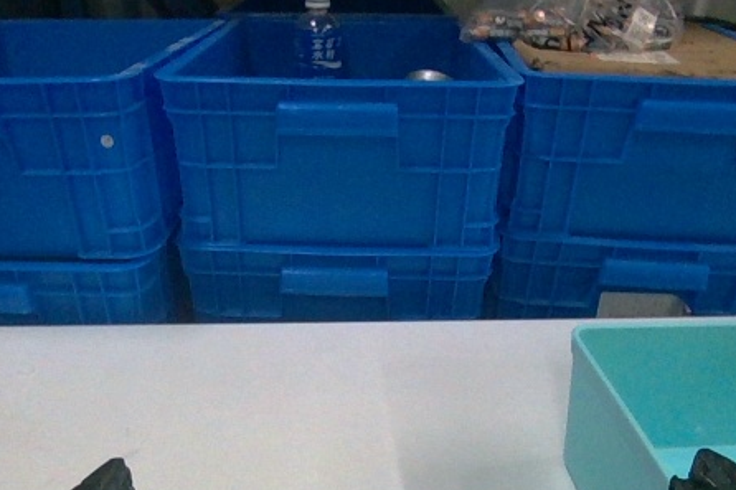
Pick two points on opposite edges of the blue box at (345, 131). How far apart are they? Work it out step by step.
Physical span ≈ 28.9 cm
Opposite edges: (174, 131), (504, 131)
Apparent span = 504 - 174 = 330 px
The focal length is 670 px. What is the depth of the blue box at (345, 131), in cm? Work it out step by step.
Depth = focal length × physical span / apparent span = 670 × 28.9 / 330 = 58.7 cm
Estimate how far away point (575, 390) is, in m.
0.415
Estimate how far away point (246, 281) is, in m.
0.656
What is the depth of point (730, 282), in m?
0.682
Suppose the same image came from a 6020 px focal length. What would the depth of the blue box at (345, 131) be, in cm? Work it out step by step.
Depth = focal length × physical span / apparent span = 6020 × 28.9 / 330 = 527.2 cm
